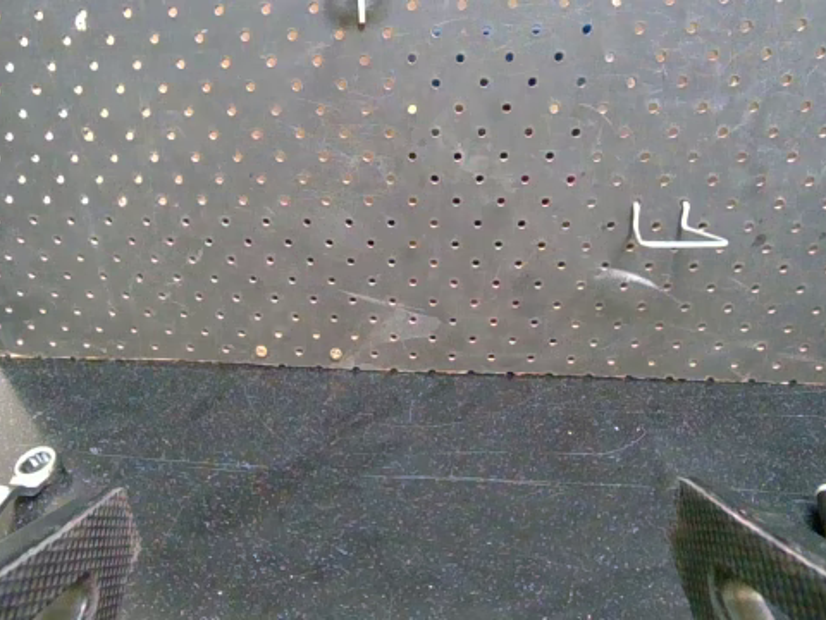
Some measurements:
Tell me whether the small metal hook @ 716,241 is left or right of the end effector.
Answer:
Right, no doubt.
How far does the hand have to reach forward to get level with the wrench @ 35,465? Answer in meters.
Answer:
0.153 m ahead.
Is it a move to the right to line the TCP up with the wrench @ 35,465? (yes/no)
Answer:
No.
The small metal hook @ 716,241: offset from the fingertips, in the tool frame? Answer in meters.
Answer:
Shift 0.172 m to the right, 0.032 m down and 0.242 m forward.
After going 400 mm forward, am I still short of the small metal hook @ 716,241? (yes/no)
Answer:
No.
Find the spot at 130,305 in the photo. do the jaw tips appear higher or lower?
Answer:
The jaw tips are lower in the photo.
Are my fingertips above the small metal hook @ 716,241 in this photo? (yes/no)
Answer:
No.
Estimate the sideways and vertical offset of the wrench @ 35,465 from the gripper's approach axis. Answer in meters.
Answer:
To center the wrench @ 35,465 on the tool axis, the gripper moves 0.207 m to the left and 0.140 m down.
